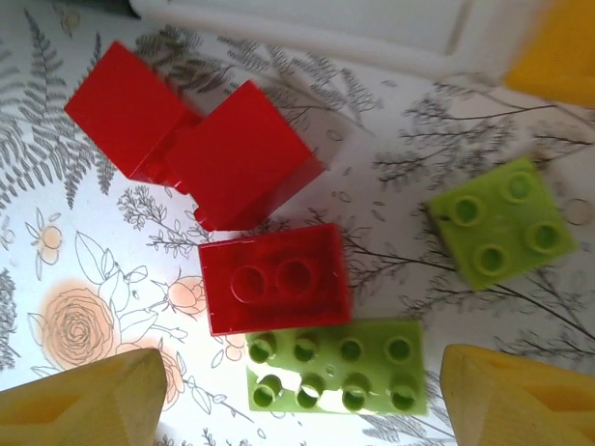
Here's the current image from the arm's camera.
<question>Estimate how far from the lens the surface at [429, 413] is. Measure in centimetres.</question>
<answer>Approximately 13.4 cm</answer>
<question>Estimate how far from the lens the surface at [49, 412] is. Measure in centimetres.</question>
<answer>Approximately 7.2 cm</answer>
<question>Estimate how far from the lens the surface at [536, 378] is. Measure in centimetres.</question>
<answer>Approximately 7.1 cm</answer>
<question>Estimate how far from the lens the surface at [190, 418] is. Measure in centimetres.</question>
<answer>Approximately 15.4 cm</answer>
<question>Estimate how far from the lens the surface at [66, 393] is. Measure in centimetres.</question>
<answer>Approximately 7.1 cm</answer>
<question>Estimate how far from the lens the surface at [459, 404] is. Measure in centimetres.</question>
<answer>Approximately 8.5 cm</answer>
